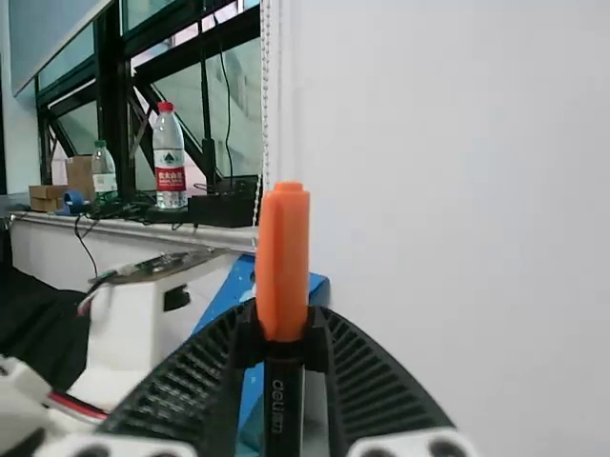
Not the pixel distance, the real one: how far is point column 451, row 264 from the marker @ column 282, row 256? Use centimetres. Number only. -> 34.9
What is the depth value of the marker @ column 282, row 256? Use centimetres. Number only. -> 12.0
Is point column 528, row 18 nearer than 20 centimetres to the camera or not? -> No.
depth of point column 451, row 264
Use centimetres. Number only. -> 43.1
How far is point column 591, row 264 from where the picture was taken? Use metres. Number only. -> 0.348
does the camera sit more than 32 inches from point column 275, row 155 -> No.
